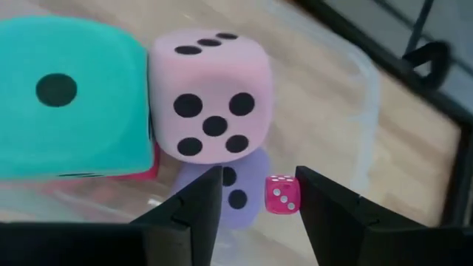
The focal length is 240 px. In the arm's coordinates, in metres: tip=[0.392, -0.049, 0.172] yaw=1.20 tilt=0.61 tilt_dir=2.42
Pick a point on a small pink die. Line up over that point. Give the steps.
Small pink die: pixel (281, 193)
Going straight down, the gripper lands at: (260, 174)
Offset right in the picture ≈ 0.005 m
Offset up in the picture ≈ -0.008 m
Picture right, in the arm's axes = (cos(yaw), sin(yaw)) = (cos(1.20), sin(1.20)) = (0.362, 0.932)
Picture up, in the arm's axes = (-sin(yaw), cos(yaw)) = (-0.932, 0.362)
Move = offset right · picture right + offset up · picture up = 0.005 · (0.362, 0.932) + (-0.008) · (-0.932, 0.362) = (0.009, 0.002) m
Target = tip + move = (0.392, -0.049) + (0.009, 0.002) = (0.401, -0.047) m
Length of the move = √(0.009² + 0.002²) = 0.009 m
Lined up before the move (within 0.02 m)? 0.009 < 0.02, so yes
